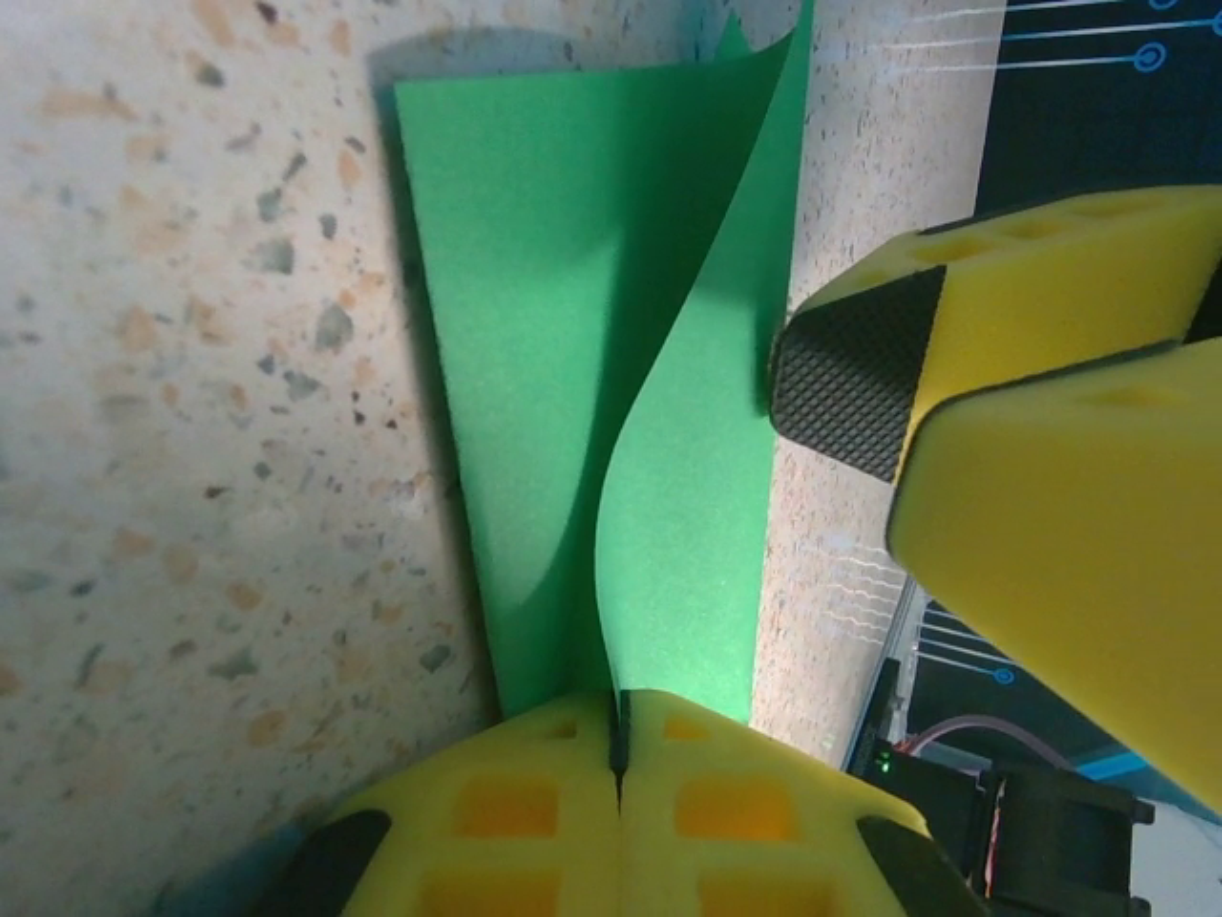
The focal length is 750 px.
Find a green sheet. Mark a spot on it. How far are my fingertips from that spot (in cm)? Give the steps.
Where the fingertips would meet: pixel (620, 730), depth ≈ 9.3 cm
Green sheet: pixel (604, 214), depth ≈ 8.0 cm
Forward = object depth - fingertip depth = 8.0 - 9.3 = -1.3 cm
Right of the fingertips ≈ -0.2 cm
Down from the fingertips ≈ -6.0 cm
Total distance = sqrt(forward^2 + right^2 + down^2) = sqrt((-1.3)^2 + (-0.2)^2 + (-6.0)^2) = 6.1 cm
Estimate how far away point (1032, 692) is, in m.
0.72
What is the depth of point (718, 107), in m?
0.09
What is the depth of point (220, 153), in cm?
4.6
